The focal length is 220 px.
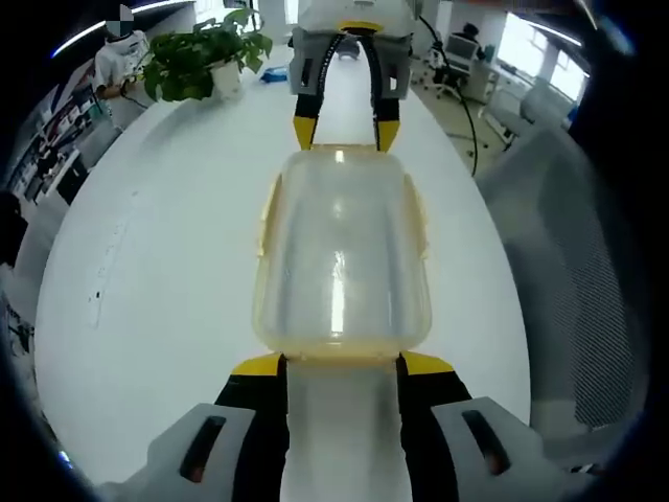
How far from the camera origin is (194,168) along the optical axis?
29.5 cm

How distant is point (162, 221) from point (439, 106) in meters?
2.96

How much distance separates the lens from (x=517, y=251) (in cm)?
26.7

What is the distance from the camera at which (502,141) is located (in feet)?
6.04

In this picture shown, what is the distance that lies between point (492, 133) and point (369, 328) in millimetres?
2912

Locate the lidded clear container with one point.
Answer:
[341, 251]

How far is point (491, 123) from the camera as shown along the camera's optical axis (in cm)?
198.9

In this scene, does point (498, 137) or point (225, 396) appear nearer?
point (225, 396)

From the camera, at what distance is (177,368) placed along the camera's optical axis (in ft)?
0.50

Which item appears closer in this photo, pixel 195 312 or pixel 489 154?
pixel 195 312

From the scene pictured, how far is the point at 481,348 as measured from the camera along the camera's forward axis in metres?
0.17

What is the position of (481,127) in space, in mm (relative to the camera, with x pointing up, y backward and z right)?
(1484, -1964, 1688)

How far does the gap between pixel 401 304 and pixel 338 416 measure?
4.52 inches

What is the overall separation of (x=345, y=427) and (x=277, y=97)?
606mm

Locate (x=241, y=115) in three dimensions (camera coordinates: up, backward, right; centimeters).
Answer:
(29.5, -38.4, -21.6)

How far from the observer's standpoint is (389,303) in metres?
0.19

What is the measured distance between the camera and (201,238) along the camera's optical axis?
0.23 metres
